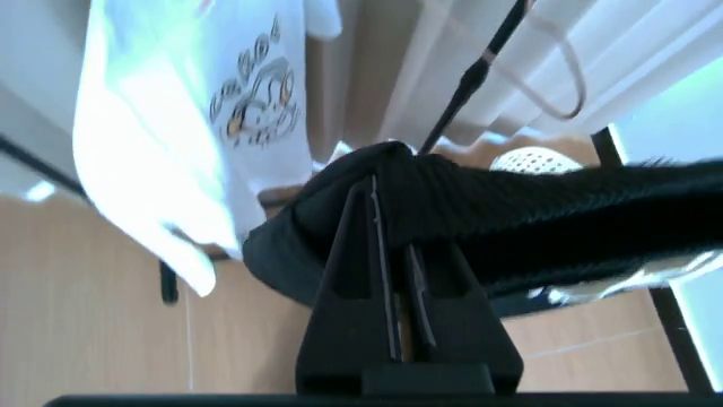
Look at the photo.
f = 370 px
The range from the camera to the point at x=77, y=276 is 3.9 ft.
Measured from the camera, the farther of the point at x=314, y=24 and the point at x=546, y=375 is the point at x=546, y=375.
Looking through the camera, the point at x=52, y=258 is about 4.0 ft away.
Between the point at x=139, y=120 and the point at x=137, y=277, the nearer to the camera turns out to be the point at x=139, y=120.
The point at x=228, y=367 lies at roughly 3.8 ft from the camera.
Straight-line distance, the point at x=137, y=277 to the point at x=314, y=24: 3.5 ft.
